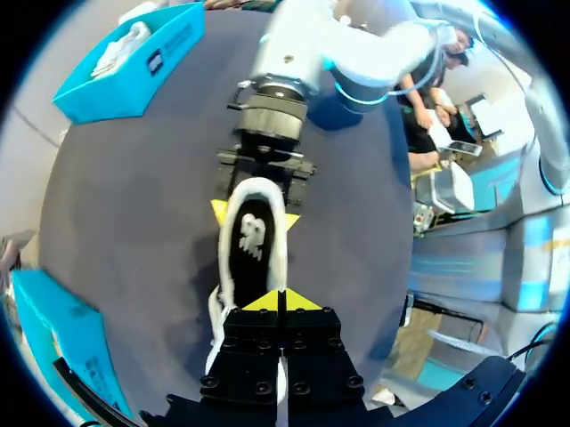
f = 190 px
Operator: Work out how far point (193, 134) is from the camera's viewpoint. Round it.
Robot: 29 centimetres
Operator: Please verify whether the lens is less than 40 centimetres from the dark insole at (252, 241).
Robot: yes
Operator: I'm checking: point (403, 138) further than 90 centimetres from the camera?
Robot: no
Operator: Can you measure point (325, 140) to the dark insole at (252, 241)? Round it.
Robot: 24 centimetres
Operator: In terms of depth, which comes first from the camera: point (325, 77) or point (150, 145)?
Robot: point (150, 145)
